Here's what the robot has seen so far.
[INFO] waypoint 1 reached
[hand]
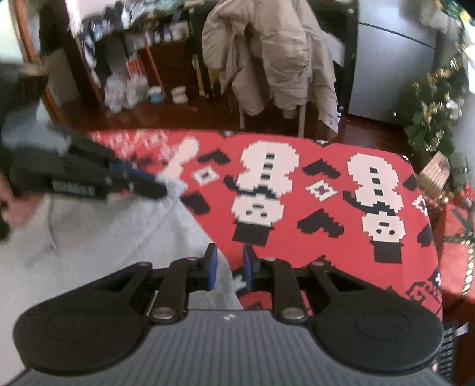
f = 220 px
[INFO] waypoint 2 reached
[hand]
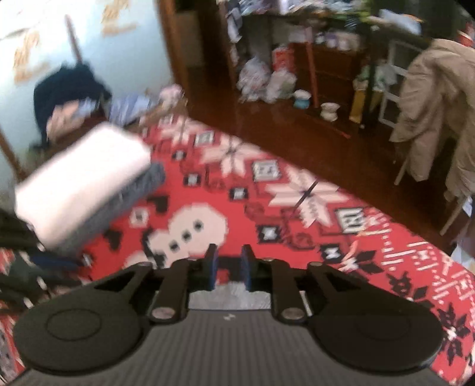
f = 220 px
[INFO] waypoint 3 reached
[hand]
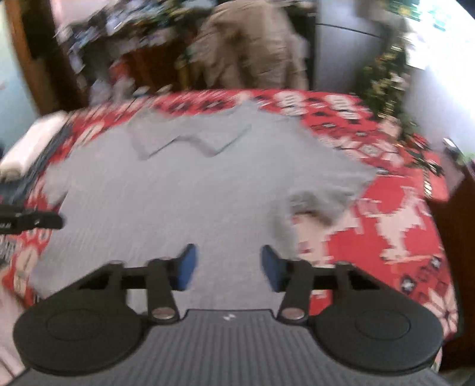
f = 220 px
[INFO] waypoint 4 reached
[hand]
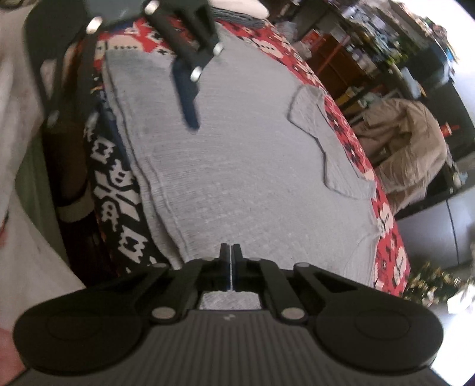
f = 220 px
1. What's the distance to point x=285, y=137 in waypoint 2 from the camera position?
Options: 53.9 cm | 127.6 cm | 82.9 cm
127.6 cm
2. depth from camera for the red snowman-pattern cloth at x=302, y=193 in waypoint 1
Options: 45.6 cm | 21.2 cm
21.2 cm
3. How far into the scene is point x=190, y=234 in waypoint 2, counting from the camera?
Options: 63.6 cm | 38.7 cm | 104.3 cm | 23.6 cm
23.6 cm
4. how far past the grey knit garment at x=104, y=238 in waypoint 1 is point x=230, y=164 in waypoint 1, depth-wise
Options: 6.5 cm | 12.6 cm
6.5 cm
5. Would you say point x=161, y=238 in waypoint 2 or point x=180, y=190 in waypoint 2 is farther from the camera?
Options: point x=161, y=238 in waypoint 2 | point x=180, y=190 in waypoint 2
point x=180, y=190 in waypoint 2
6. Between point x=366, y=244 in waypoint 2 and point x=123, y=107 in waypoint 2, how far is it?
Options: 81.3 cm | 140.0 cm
140.0 cm
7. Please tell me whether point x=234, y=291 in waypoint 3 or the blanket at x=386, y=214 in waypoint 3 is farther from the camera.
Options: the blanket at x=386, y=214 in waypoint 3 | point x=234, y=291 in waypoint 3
the blanket at x=386, y=214 in waypoint 3
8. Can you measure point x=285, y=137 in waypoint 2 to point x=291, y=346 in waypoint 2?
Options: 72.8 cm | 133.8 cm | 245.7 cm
133.8 cm
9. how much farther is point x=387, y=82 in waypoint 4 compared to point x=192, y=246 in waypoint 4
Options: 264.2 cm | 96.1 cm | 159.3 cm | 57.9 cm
96.1 cm
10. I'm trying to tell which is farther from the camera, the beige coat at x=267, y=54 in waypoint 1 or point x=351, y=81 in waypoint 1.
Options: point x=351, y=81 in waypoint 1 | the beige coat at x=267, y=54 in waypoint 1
point x=351, y=81 in waypoint 1
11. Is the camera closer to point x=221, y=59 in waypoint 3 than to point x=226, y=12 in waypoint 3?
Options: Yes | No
No
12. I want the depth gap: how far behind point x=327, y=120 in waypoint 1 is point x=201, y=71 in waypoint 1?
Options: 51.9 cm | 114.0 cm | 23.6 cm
51.9 cm
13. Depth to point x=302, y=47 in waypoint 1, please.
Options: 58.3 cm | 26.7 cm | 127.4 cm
58.3 cm
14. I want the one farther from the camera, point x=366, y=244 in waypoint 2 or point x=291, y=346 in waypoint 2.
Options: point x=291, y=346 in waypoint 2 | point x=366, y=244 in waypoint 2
point x=366, y=244 in waypoint 2
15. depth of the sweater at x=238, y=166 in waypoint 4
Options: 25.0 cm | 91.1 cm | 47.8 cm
25.0 cm
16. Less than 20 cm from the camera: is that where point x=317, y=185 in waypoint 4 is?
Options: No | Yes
No
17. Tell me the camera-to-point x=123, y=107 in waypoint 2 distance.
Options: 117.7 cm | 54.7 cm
117.7 cm
